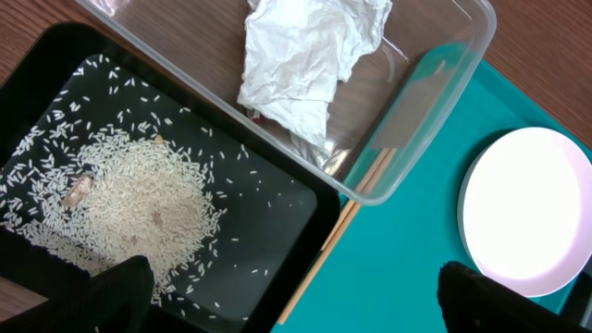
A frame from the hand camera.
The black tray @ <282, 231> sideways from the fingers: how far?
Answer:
left 1.5cm
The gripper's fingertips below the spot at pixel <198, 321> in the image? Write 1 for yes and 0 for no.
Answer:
0
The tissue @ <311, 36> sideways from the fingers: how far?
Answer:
right 1.1cm
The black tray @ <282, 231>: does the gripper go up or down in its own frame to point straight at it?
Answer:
down
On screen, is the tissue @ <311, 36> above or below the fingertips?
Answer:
above
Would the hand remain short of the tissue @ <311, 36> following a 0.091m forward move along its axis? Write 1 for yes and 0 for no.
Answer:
1
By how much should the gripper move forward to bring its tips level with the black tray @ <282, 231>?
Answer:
16.3cm
